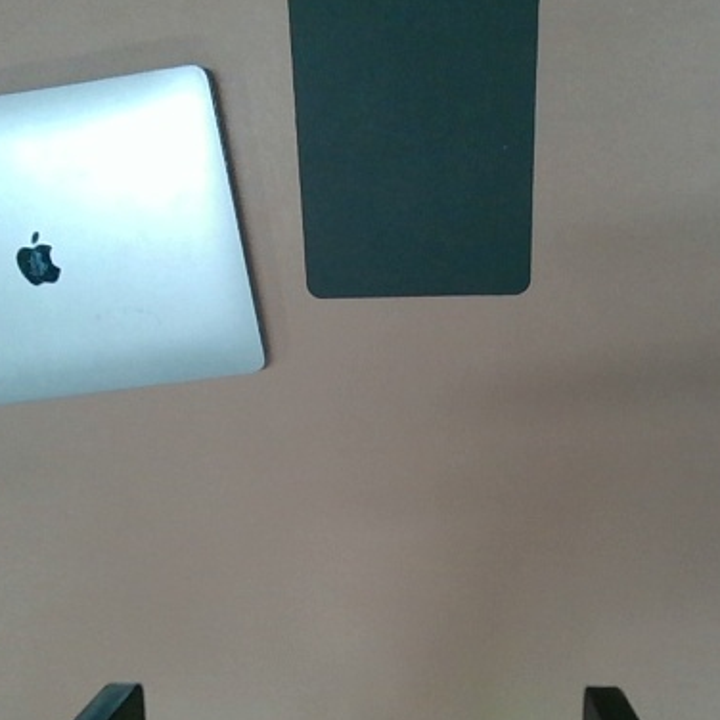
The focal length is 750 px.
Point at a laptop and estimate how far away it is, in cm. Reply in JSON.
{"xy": [31, 246], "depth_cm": 53.6}
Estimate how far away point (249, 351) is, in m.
0.559
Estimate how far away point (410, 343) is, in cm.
56.5
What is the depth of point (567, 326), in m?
0.558
